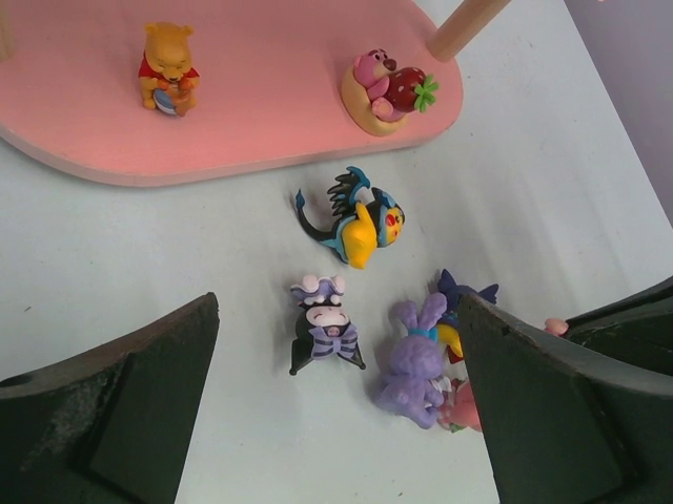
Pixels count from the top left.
To grasp the yellow-and-dark toy at (363, 221), the jaws have to slide right.
The fingertips would draw level with the yellow-and-dark toy at (363, 221) after a forward move of 4.7 inches.
Measured against the claw, the yellow bear at (166, 80) lies left.
I need to move sideways to line up with the strawberry at (391, 92), and the move is 1.6 inches right.
With respect to the fingers, the bottom board at (264, 126) is located on the left.
Relative to the end effector, the purple rabbit at (414, 356) falls on the right.
The separation between the fingertips and the purple bow at (325, 326) measures 4.1 inches.
